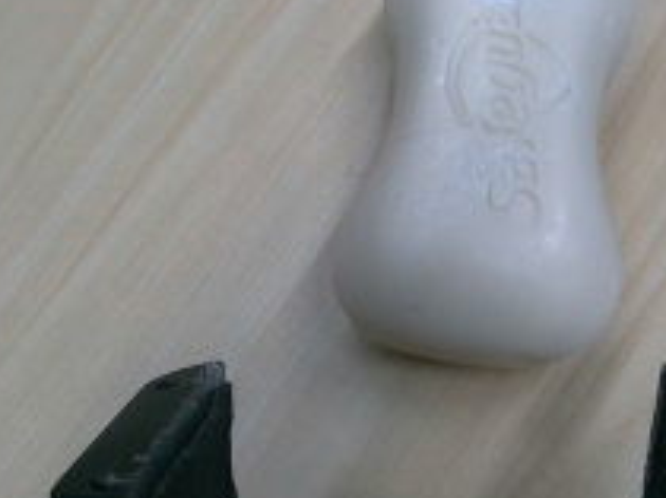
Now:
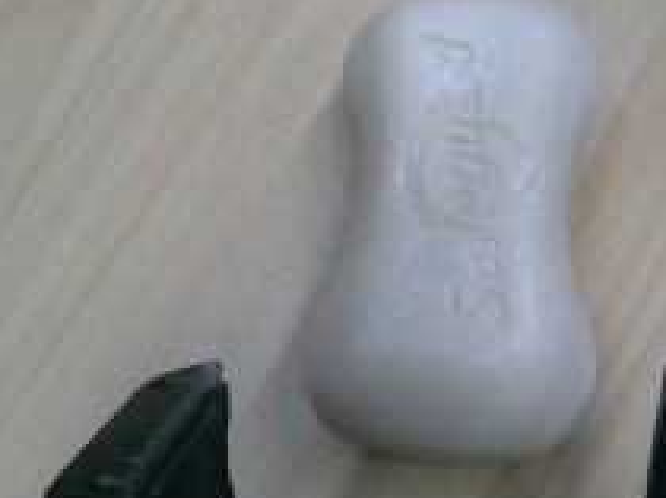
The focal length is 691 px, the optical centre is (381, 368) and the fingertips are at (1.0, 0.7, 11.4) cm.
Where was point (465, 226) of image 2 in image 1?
[501, 130]
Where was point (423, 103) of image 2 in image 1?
[464, 15]
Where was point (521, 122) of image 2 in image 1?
[558, 37]
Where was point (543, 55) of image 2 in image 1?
out of view
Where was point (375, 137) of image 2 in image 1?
[415, 47]
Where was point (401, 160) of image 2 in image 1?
[440, 67]
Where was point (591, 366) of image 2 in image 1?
[617, 274]
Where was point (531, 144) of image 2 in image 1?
[567, 59]
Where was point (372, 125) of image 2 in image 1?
[413, 36]
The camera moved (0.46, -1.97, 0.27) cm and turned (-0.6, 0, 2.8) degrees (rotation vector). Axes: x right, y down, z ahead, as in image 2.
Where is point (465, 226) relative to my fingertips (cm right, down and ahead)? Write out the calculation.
Same point in image 1: (501, 130)
Lens distortion: small
Corrected for the turn = (501, 130) rotated by (0.6, 0, -2.8) degrees = (489, 116)
Disparity in y = 116 − 226 = -110 px
Pixels from centre = 116 − 368 = -252 px
Depth = (focal length × move down − pixels from centre × move ahead) ÷ disparity = (691 × (-1.97) − (-252) × 0.27) ÷ (-110) = (-1361.27 − (-68.04)) ÷ (-110) = -1293.23 ÷ (-110) = 11.8 cm
Right of the camera = (x − centre x) × depth ÷ focal length = (465 − 381) × 11.8 ÷ 691 = 1.4 cm
Down from the camera = (y − centre y) × depth ÷ focal length = (226 − 368) × 11.8 ÷ 691 = -2.4 cm
Offset = (right, down, depth) − fingertips = (1.4, -2.4, 11.8) − (1.0, 0.7, 11.4) = (0.4, -3.1, 0.4) cm
Would closing now pinch that exact spot? no
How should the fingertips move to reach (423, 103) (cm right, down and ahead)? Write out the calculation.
Same point in image 1: (464, 15)
Lens distortion: small
Corrected for the turn = (464, 15) rotated by (0.6, 0, -2.8) degrees = (447, 2)
Disparity in y = 2 − 103 = -101 px
Pixels from centre = 2 − 368 = -366 px
Depth = (focal length × move down − pixels from centre × move ahead) ÷ disparity = (691 × (-1.97) − (-366) × 0.27) ÷ (-101) = (-1361.27 − (-98.82)) ÷ (-101) = -1262.45 ÷ (-101) = 12.5 cm
Right of the camera = (x − centre x) × depth ÷ focal length = (423 − 381) × 12.5 ÷ 691 = 0.8 cm
Down from the camera = (y − centre y) × depth ÷ focal length = (103 − 368) × 12.5 ÷ 691 = -4.8 cm
Offset = (right, down, depth) − fingertips = (0.8, -4.8, 12.5) − (1.0, 0.7, 11.4) = (-0.2, -5.5, 1.1) cm
Would closing now pinch that exact spot? no
